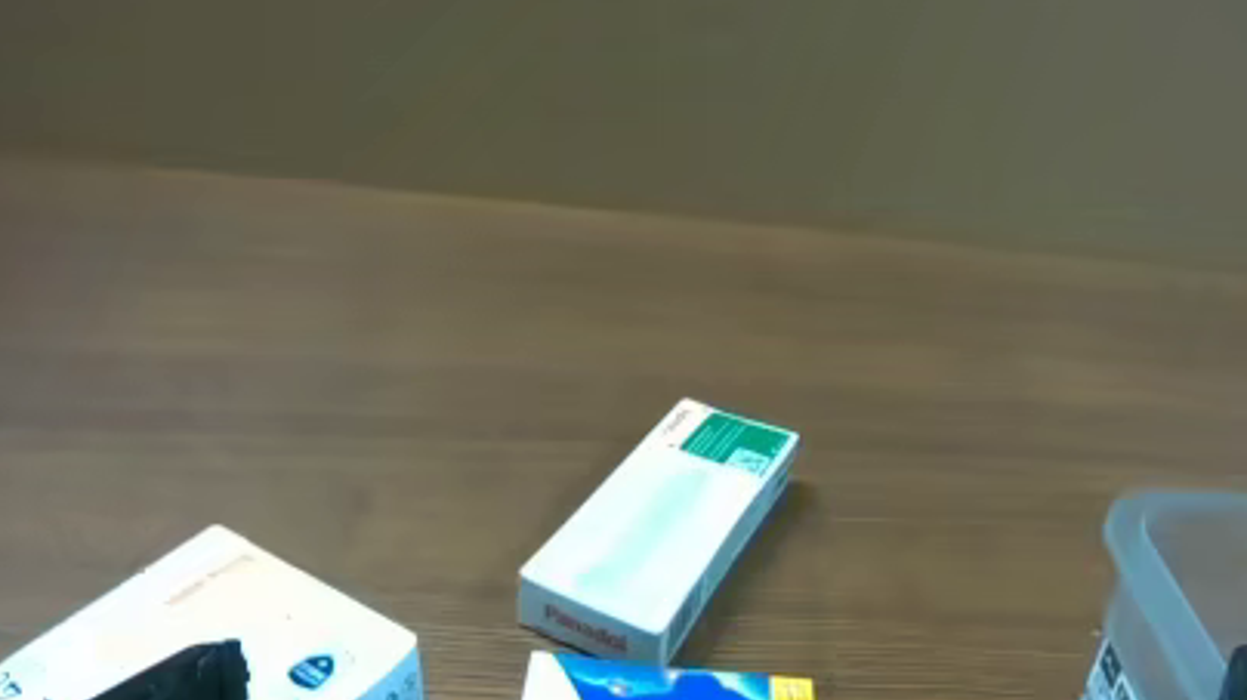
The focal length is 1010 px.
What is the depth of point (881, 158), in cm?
60.7
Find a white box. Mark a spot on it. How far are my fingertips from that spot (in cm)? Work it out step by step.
Where the fingertips would meet: pixel (730, 695), depth ≈ 9.5 cm
White box: pixel (618, 584), depth ≈ 30.5 cm
Forward = object depth - fingertip depth = 30.5 - 9.5 = 21.0 cm
Right of the fingertips ≈ -3.6 cm
Down from the fingertips ≈ 4.0 cm
Total distance = √(forward² + right² + down²) = √(21.0² + (-3.6)² + 4.0²) = 21.7 cm
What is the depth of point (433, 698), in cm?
28.8
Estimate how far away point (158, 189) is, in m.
0.554
